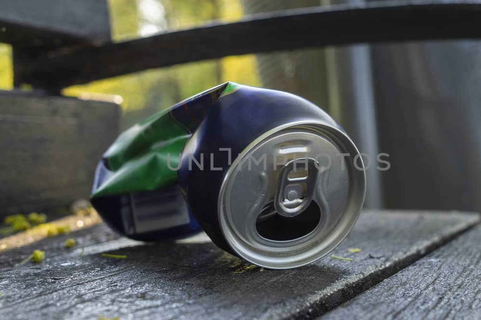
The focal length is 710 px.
Question: Along the viewing direction, how far away is the can opening, in millimeters?
Answer: 245 mm

Question: Depth to the silver can rim, please. Answer in millimeters.
Answer: 256 mm

Question: nearer the camera? the can lid or point (x=465, y=12)
Answer: the can lid

Question: Given 490 mm, is the crushed aluminum can nearer the camera than that? Write 1 for yes and 0 for no.
Answer: 1

Question: depth of point (x=349, y=171)
Answer in millimeters.
Answer: 256 mm

